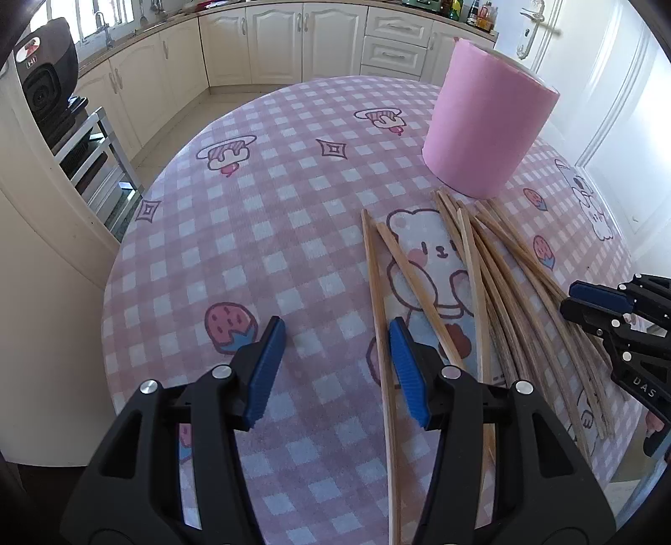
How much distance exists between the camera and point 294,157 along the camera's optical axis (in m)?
0.188

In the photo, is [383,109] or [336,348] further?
[383,109]

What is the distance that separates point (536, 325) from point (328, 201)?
163mm

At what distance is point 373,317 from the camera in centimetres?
12.9

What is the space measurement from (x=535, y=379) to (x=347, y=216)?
0.529 ft

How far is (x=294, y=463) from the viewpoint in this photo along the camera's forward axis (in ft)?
0.296

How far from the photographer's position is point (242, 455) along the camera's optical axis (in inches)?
3.52

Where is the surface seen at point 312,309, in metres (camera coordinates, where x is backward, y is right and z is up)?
(-0.130, -0.013, -0.026)

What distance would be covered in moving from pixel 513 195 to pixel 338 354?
0.674 ft

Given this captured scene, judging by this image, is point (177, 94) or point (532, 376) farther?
point (177, 94)

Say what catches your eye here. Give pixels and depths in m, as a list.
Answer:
- pink cylindrical holder [482, 125]: 0.135 m

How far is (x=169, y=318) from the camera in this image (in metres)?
0.119

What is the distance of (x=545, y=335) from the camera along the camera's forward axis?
124mm

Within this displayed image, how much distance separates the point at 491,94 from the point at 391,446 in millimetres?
201

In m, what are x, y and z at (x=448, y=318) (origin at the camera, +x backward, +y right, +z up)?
(-0.132, 0.062, -0.033)

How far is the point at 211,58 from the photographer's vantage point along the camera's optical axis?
134.7 cm

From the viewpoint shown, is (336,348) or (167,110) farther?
(167,110)

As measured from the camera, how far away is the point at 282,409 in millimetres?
104
